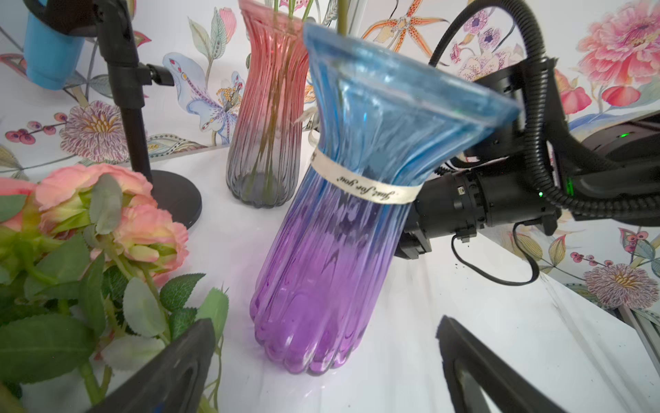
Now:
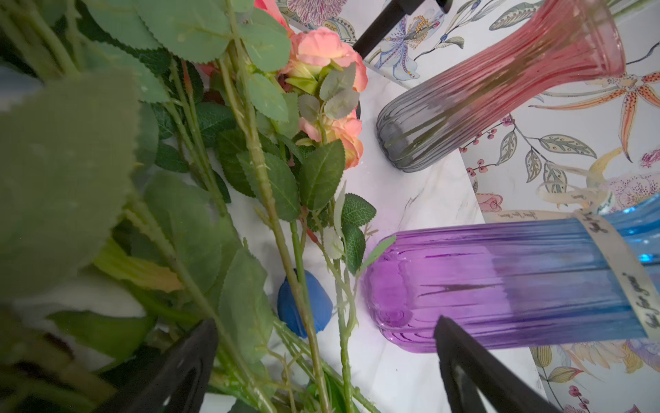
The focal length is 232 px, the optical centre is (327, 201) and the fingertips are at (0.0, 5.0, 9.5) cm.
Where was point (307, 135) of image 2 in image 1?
[104, 260]
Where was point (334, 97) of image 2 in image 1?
[102, 213]
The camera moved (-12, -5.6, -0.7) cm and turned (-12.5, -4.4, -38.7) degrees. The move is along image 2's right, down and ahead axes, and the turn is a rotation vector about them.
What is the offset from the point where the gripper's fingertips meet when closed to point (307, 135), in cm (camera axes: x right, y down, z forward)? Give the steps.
Match in image 1: (104, 260)
Lens distortion: small
Without the rotation = (104, 260) rotated by (12.5, 4.4, 38.7) degrees = (155, 69)
Disparity in x = 155 - 307 = -152 px
Pixels from centre = 155 - 327 = -172 px
Depth = (focal length · move right - pixels from centre · move ahead) / disparity = (232 · (-12) - (-172) · (-0.7)) / (-152) = (-2784 - 120.4) / (-152) = -2904.4 / (-152) = 19.1 cm
Right of the camera ≈ -1.6 cm
Down from the camera ≈ -5.1 cm
From the fingertips = (right, down, depth) - fingertips = (-1.6, -5.1, 19.1) - (0.0, 5.0, 9.5) = (-1.6, -10.1, 9.6) cm
Would closing now pinch that exact spot? no
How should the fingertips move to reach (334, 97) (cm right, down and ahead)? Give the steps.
Match in image 1: (102, 213)
Lens distortion: small
Without the rotation = (102, 213) rotated by (12.5, 4.4, 38.7) degrees = (175, 26)
Disparity in x = 175 - 334 = -159 px
Pixels from centre = 175 - 327 = -152 px
Depth = (focal length · move right - pixels from centre · move ahead) / disparity = (232 · (-12) - (-152) · (-0.7)) / (-159) = (-2784 - 106.4) / (-159) = -2890.4 / (-159) = 18.2 cm
Right of the camera ≈ 0.6 cm
Down from the camera ≈ -7.6 cm
From the fingertips = (right, down, depth) - fingertips = (0.6, -7.6, 18.2) - (0.0, 5.0, 9.5) = (0.6, -12.6, 8.7) cm
Would closing now pinch that exact spot? no
